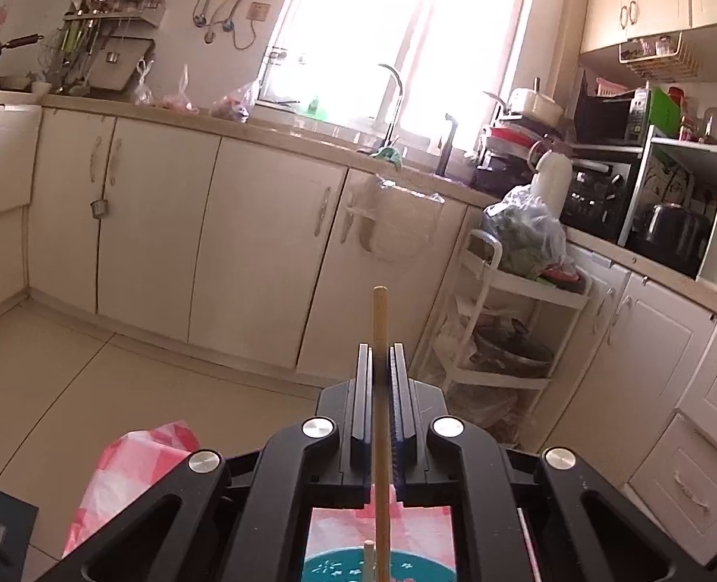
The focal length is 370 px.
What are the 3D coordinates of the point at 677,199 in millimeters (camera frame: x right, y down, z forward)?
(1203, -320, 957)

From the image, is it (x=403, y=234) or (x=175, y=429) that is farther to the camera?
(x=403, y=234)

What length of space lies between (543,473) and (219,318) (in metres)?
1.13

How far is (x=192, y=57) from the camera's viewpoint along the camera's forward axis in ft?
3.95

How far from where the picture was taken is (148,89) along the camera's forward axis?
0.93m

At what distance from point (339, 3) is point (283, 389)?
5.292 feet

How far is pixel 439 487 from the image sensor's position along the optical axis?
7.0cm

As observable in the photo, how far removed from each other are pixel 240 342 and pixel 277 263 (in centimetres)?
30.1

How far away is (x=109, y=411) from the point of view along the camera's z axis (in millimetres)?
801

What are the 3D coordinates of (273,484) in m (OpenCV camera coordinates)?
(-0.017, 0.039, 0.065)

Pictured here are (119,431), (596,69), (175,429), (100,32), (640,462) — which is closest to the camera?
(175,429)

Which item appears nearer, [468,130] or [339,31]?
[339,31]

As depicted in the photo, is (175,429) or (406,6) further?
(406,6)

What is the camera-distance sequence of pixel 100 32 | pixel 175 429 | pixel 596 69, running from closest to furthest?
pixel 175 429 < pixel 100 32 < pixel 596 69

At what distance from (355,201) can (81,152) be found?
34.93 inches

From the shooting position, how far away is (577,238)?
1003 millimetres

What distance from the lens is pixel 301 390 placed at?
1.20 m

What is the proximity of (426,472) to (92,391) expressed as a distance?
112.5 cm

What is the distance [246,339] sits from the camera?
1125mm

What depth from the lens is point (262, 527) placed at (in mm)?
54

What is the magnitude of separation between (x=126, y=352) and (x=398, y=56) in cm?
161.0

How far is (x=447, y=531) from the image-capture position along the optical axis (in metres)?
0.35

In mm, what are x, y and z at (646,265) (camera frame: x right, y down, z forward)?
(725, -50, 713)
